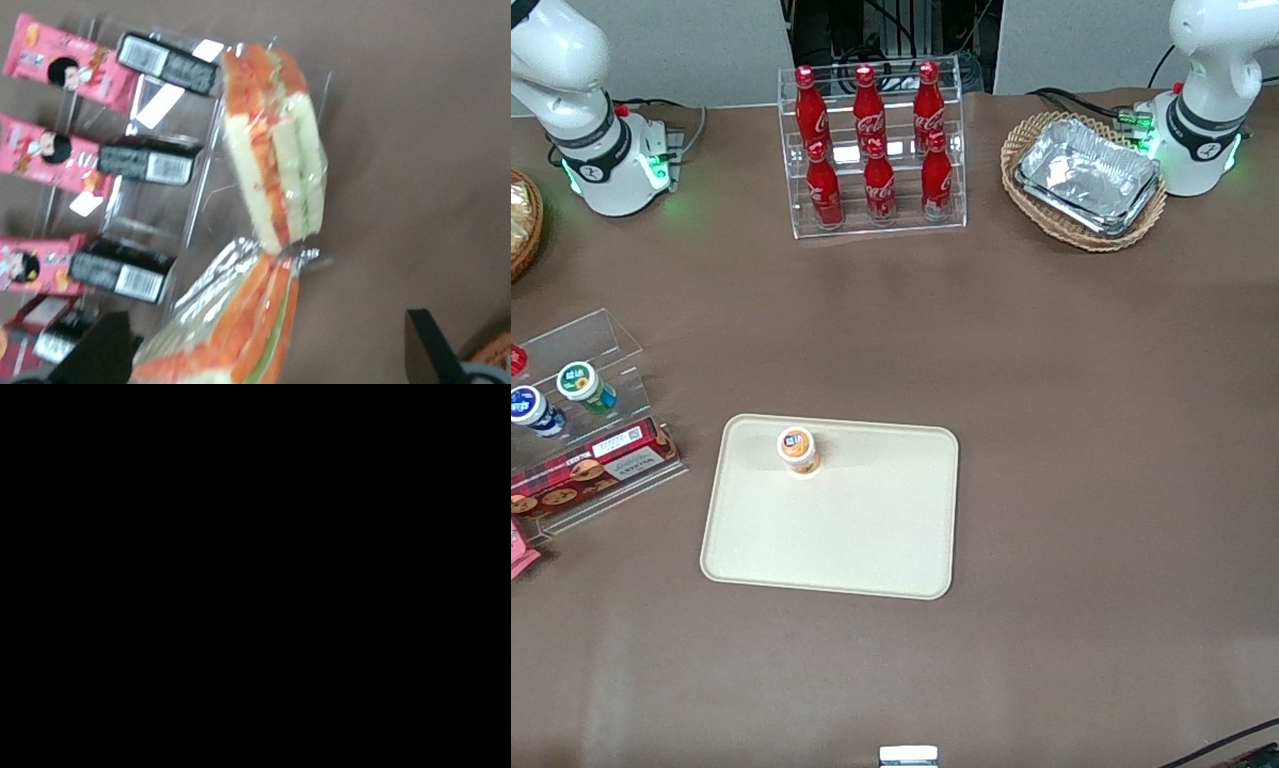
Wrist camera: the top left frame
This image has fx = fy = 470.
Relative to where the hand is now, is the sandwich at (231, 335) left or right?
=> left
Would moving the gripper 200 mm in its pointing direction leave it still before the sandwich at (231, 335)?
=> nope
